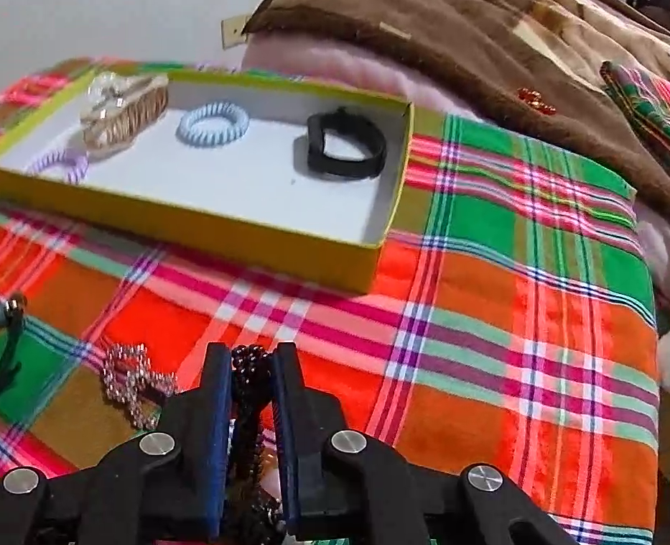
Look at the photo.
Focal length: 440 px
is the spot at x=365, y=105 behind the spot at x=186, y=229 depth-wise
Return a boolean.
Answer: true
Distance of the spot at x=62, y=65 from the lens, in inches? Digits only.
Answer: 15.6
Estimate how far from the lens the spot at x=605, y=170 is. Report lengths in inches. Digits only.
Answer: 12.5
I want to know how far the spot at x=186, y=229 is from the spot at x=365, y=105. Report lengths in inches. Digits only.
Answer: 6.3
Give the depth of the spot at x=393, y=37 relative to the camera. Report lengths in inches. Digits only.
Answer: 17.1
